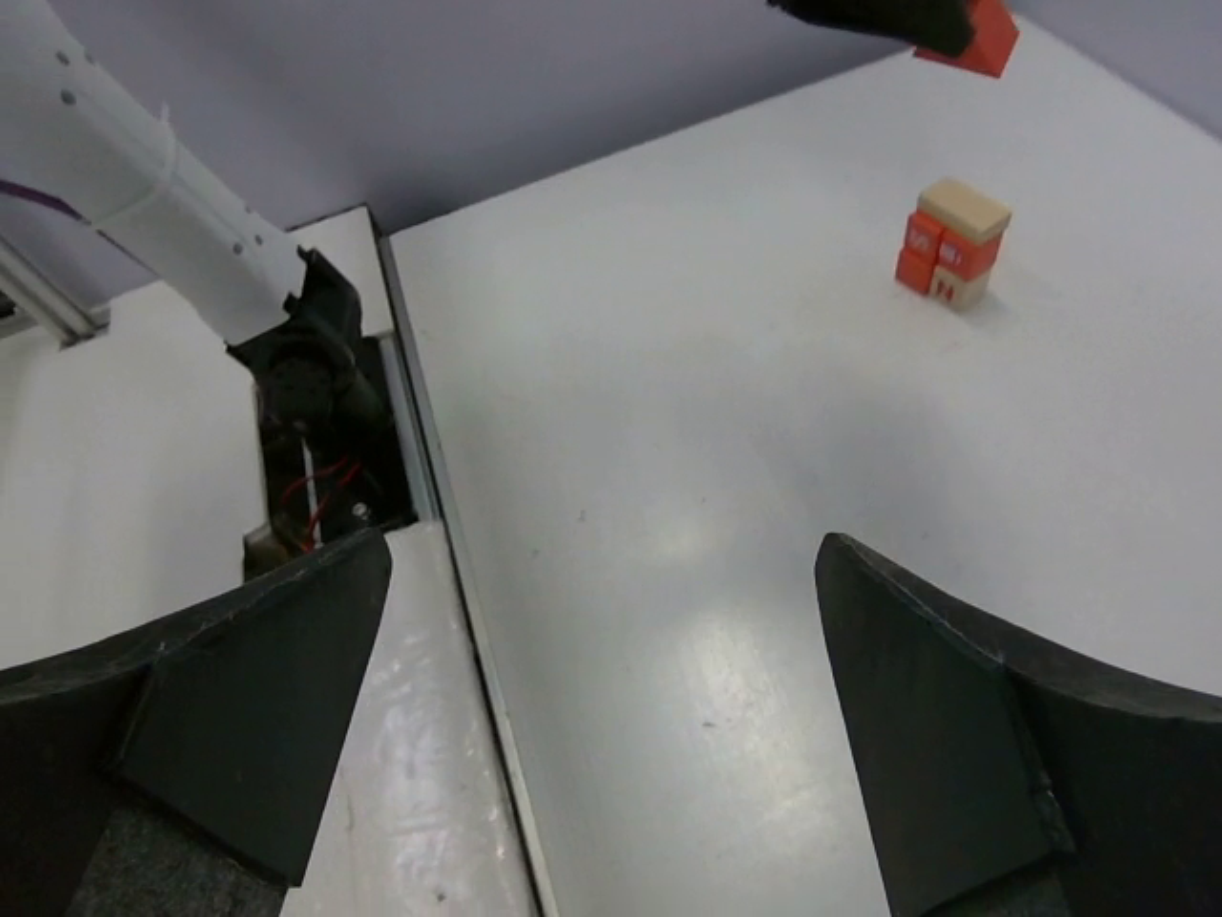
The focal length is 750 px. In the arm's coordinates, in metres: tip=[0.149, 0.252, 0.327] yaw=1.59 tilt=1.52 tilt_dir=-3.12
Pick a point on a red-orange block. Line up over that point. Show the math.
Red-orange block: pixel (990, 48)
Going straight down, the gripper lands at: (708, 842)
Offset right in the image ≈ 0.156 m
Offset up in the image ≈ 0.260 m
Image right, in the arm's axes = (cos(yaw), sin(yaw)) = (cos(1.59), sin(1.59)) = (-0.019, 1.000)
Image up, in the arm's axes = (-sin(yaw), cos(yaw)) = (-1.000, -0.019)
Move = offset right × image right + offset up × image up = 0.156 × (-0.019, 1.000) + 0.260 × (-1.000, -0.019) = (-0.263, 0.151) m
Goal = tip + move = (0.149, 0.252) + (-0.263, 0.151) = (-0.114, 0.403) m
Distance to move = √((-0.263)² + 0.151²) = 0.303 m
Already lined up (within 0.02 m)? 0.303 ≥ 0.02, so no
